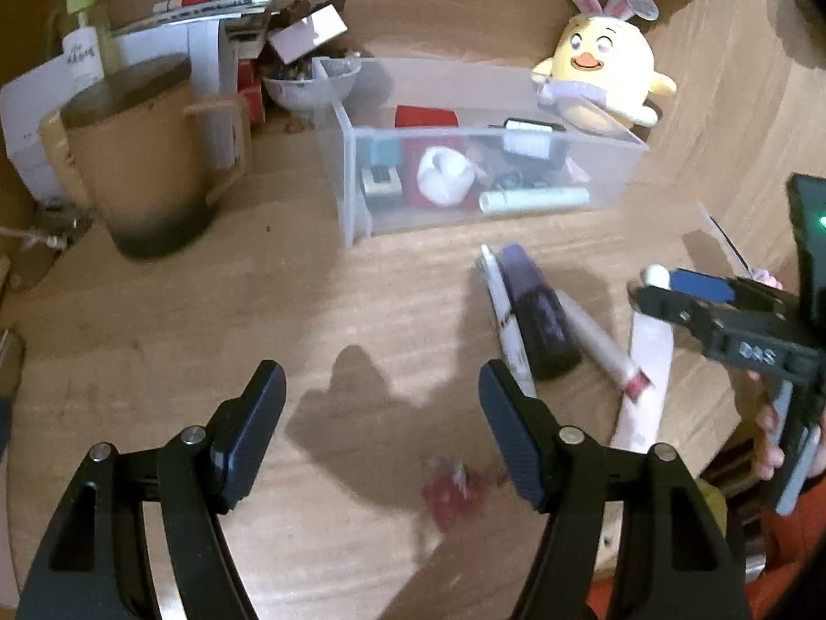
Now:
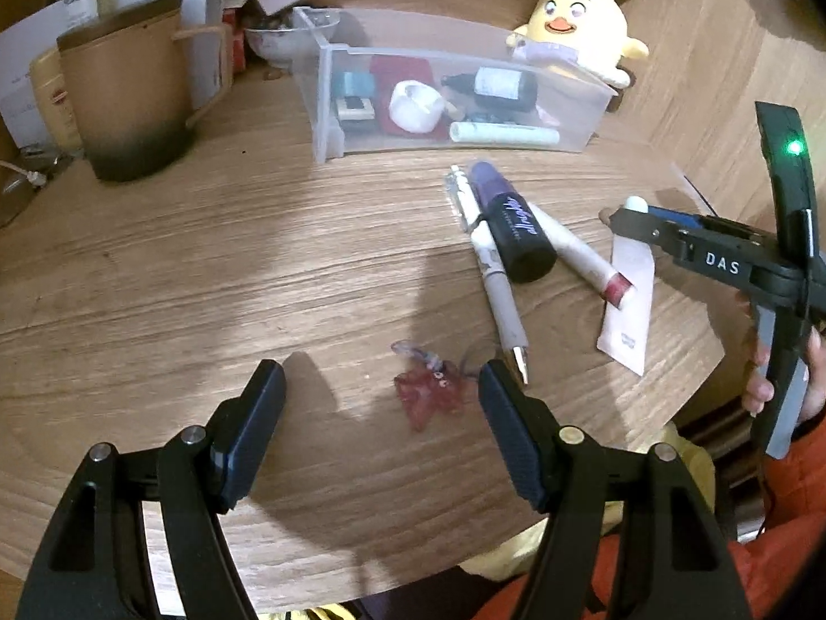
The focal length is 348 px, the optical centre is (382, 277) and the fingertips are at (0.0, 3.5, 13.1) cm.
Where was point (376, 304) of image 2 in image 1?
[406, 412]
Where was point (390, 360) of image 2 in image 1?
[418, 471]
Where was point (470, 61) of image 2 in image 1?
[497, 111]
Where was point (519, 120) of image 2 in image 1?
[549, 180]
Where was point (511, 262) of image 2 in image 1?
[537, 365]
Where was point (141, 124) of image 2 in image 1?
[158, 205]
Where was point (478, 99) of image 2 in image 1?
[507, 156]
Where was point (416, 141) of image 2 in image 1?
[446, 214]
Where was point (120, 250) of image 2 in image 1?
[149, 342]
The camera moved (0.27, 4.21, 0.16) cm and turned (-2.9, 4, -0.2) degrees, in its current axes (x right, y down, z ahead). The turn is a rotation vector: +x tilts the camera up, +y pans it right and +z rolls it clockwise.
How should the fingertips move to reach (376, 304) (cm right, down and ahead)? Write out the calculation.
Match in image 1: (406, 412)
Lens distortion: too large to triangulate
Depth by eye ≈ 15.2 cm
Right of the camera = (x - centre x) * depth / focal length = (376 - 382) * 15.2 / 348 = -0.3 cm
Down from the camera = (y - centre y) * depth / focal length = (304 - 277) * 15.2 / 348 = 1.2 cm
Offset = (right, down, depth) - fingertips = (-0.3, 1.2, 15.2) - (0.0, 3.5, 13.1) = (-0.3, -2.3, 2.1) cm
Between the fingers? no
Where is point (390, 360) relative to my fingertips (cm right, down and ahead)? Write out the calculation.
Match in image 1: (418, 471)
Lens distortion: too large to triangulate
Depth by eye ≈ 13.6 cm
Right of the camera = (x - centre x) * depth / focal length = (390 - 382) * 13.6 / 348 = 0.3 cm
Down from the camera = (y - centre y) * depth / focal length = (360 - 277) * 13.6 / 348 = 3.2 cm
Offset = (right, down, depth) - fingertips = (0.3, 3.2, 13.6) - (0.0, 3.5, 13.1) = (0.3, -0.3, 0.5) cm
Between the fingers? maybe
